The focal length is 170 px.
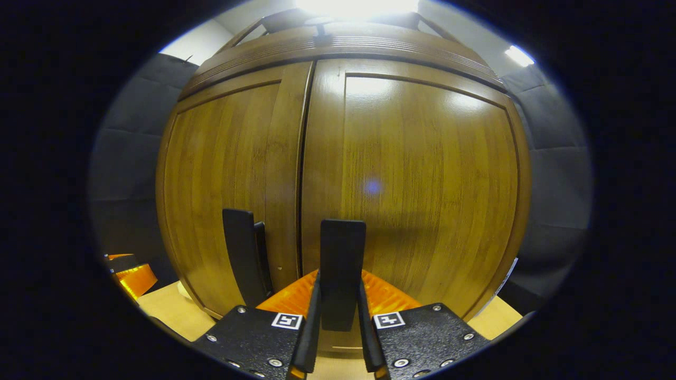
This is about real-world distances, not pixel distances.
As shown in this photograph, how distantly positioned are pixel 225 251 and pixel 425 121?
268mm

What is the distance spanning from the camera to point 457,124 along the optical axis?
127 mm

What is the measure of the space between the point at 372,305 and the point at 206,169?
0.720 feet

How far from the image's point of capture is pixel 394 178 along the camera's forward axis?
138 mm

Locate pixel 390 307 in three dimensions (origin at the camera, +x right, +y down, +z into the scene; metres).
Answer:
(0.029, 0.073, 0.072)

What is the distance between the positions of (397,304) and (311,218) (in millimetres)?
104

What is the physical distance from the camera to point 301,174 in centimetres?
14.6

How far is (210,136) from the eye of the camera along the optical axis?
151mm

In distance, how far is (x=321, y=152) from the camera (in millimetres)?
142

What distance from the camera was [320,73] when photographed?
0.139 meters

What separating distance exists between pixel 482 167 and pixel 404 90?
0.120 metres

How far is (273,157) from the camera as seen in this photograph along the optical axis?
0.146 m

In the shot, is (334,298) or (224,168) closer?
(334,298)

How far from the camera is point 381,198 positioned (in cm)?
14.0

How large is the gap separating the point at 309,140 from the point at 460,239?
18.4 cm

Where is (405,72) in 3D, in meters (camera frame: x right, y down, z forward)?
(0.074, -0.154, 0.130)

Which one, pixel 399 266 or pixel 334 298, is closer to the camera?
pixel 334 298

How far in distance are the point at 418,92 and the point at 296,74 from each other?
0.133 meters

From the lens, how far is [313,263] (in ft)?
0.485

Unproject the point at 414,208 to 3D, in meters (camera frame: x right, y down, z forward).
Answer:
(0.066, 0.014, 0.137)
